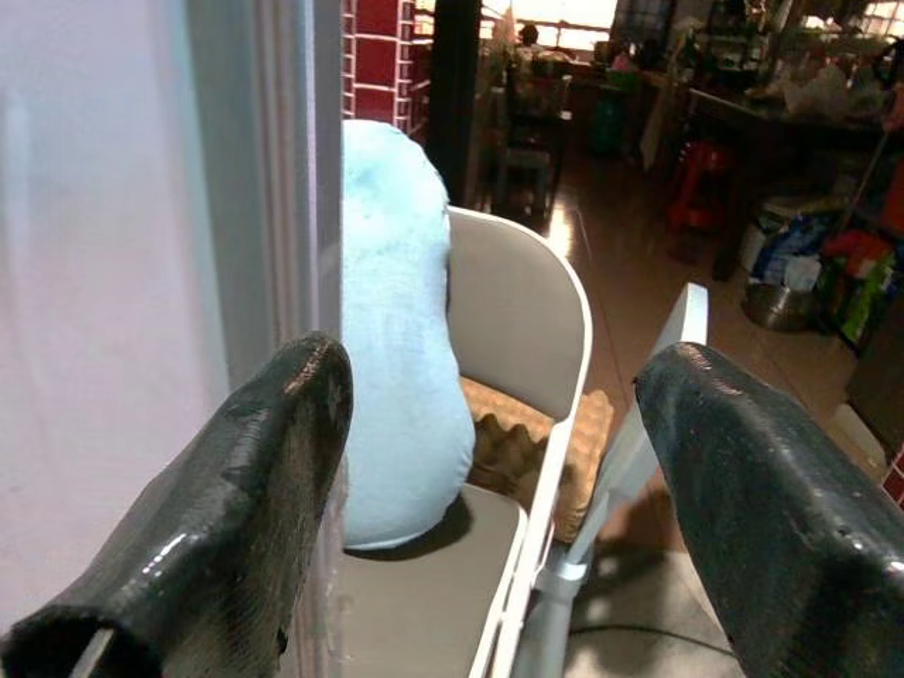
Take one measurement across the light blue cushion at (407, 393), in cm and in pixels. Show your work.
Real size: about 38.7 cm
Endpoints: (404, 135), (410, 538)
Apparent size = sqrt((410 - 404)^2 + (538 - 135)^2) = 403 px
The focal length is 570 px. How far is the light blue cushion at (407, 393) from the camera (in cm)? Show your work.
Distance from the camera = focal length * real size / apparent size = 570 * 38.7 / 403 = 54.7 cm
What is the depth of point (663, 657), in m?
0.89
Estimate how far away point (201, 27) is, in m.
0.12
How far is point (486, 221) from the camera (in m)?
0.58
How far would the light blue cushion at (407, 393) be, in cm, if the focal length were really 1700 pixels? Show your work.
Distance from the camera = focal length * real size / apparent size = 1700 * 38.7 / 403 = 163.3 cm
